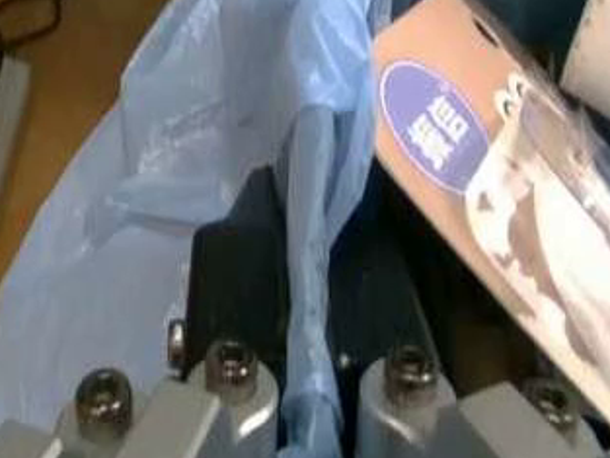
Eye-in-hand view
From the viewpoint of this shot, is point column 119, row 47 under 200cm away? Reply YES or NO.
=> YES.
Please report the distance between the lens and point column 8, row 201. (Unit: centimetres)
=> 94.2cm.
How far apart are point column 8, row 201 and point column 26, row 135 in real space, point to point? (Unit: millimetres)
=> 101mm.
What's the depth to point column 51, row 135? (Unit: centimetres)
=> 101.8cm.
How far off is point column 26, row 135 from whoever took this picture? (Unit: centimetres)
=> 99.8cm.
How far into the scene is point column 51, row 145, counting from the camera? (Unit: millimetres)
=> 1009mm.
